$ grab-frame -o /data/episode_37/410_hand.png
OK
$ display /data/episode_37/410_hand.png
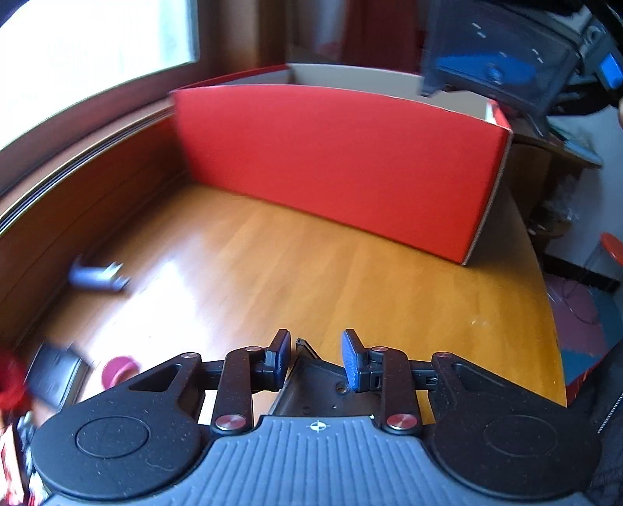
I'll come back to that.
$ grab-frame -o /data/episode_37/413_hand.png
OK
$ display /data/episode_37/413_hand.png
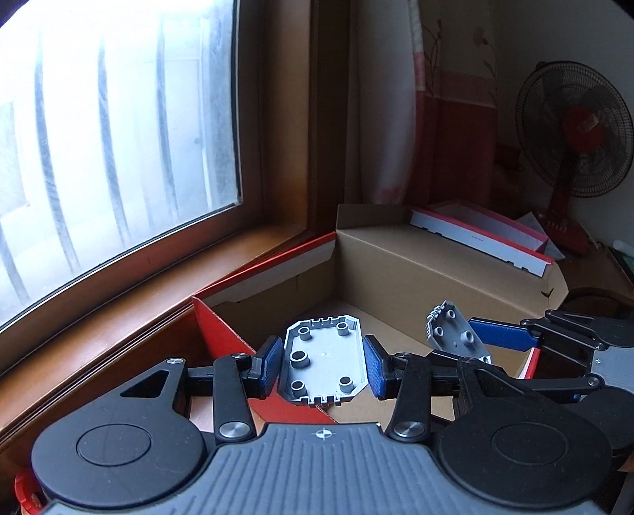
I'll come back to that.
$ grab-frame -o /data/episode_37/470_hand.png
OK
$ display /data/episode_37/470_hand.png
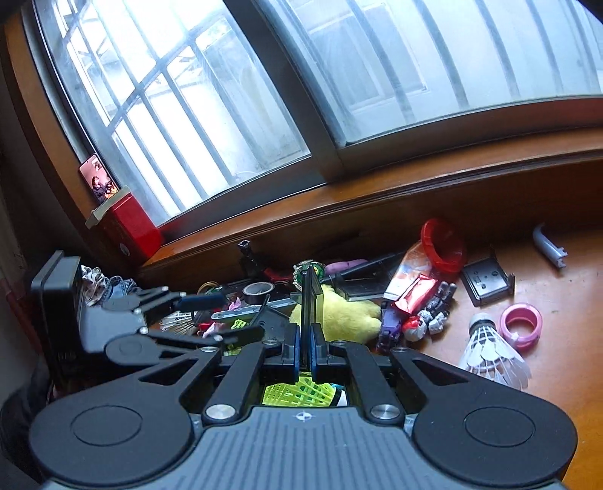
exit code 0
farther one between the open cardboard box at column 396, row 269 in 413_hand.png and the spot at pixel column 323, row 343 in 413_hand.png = open cardboard box at column 396, row 269 in 413_hand.png
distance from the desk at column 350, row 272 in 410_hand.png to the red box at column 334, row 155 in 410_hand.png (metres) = 0.097
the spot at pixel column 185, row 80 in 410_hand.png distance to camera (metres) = 0.394
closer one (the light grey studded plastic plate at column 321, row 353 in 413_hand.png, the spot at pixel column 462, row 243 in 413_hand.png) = light grey studded plastic plate at column 321, row 353 in 413_hand.png
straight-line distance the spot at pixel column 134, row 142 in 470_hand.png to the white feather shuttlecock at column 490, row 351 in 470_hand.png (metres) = 0.971
